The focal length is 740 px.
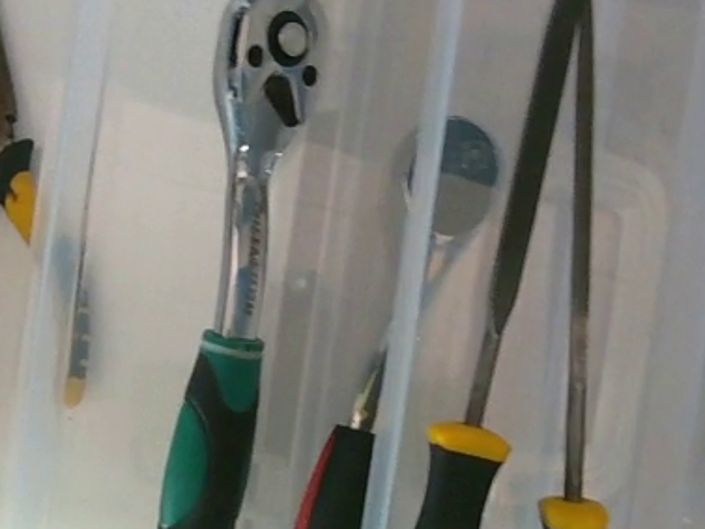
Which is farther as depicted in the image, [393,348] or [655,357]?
[655,357]

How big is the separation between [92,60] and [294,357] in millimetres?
132

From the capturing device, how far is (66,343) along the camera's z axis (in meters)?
0.259

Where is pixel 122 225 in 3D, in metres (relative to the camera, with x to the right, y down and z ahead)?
(-0.084, -0.014, 0.263)

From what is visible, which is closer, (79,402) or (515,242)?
(515,242)

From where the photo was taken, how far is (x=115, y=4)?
0.267m

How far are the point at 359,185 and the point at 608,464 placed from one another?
137mm

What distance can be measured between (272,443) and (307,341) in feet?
0.131

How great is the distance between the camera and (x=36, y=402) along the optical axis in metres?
0.257

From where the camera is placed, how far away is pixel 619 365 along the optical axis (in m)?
0.277

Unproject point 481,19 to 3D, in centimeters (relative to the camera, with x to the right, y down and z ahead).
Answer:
(4.6, -8.8, 27.8)

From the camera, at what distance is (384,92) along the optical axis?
0.273 m

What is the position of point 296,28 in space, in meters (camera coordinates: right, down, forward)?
(-0.014, -0.058, 0.183)

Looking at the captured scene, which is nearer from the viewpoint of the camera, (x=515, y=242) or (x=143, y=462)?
(x=515, y=242)

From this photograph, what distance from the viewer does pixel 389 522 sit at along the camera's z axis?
0.173 metres

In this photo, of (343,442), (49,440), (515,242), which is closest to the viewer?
(515,242)

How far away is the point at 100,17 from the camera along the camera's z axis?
0.267 metres

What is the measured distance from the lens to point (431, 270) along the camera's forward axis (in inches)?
7.20

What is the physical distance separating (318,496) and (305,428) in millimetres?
85

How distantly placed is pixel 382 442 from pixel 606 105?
0.164 m

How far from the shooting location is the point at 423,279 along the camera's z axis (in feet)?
0.583

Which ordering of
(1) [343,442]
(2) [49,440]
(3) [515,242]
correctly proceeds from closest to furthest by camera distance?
(3) [515,242], (1) [343,442], (2) [49,440]

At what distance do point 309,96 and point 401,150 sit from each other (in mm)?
28
